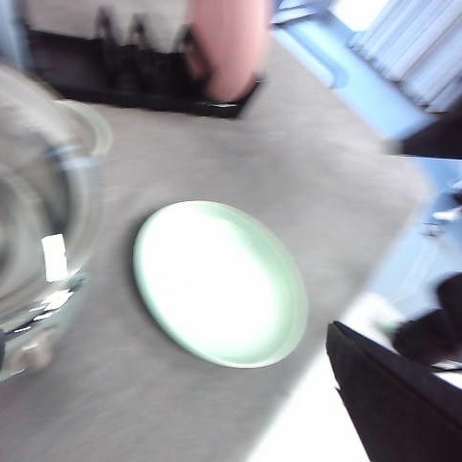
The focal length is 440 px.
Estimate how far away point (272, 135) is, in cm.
72.6
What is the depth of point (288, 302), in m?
0.529
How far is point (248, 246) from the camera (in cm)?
55.7
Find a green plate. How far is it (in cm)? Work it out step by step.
Pixel: (220, 284)
Opposite edges: (151, 215), (289, 353)
Apparent size = sqrt((289 - 151)^2 + (353 - 215)^2) = 195 px
True size ≈ 21.7 cm
Distance = focal length * true size / apparent size = 440 * 21.7 / 195 = 49.0 cm
